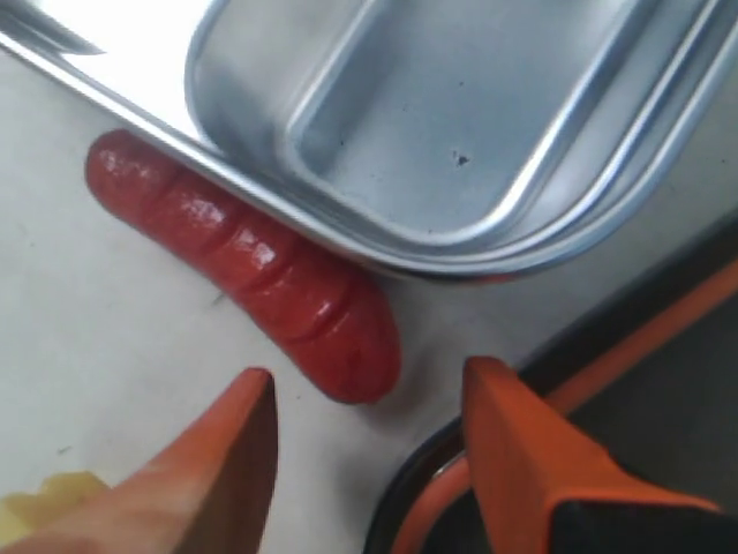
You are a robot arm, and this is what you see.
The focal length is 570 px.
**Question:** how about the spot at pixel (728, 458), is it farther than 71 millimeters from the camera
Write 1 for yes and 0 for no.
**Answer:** 1

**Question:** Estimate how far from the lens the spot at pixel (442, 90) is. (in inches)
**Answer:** 6.2 inches

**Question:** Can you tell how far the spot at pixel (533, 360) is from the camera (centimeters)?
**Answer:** 14.5 centimeters

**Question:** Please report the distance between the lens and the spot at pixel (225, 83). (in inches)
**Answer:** 6.4 inches

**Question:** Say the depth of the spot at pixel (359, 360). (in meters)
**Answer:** 0.127 meters

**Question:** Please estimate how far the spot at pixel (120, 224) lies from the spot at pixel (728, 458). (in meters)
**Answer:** 0.168 meters

